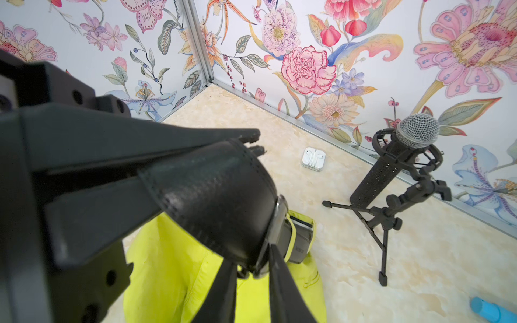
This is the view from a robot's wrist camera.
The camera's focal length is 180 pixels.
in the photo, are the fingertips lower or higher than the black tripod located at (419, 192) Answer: In the photo, the fingertips appear lower than the black tripod located at (419, 192).
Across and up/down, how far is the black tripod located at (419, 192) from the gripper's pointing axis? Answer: It's 23 cm right and 7 cm down.
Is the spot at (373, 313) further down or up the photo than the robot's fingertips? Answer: In the photo, the spot at (373, 313) appears further down.
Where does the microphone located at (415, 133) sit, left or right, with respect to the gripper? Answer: Confirmed: right.
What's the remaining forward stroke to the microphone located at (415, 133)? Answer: 20 cm forward.
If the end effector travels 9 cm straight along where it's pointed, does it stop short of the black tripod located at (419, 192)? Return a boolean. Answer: true
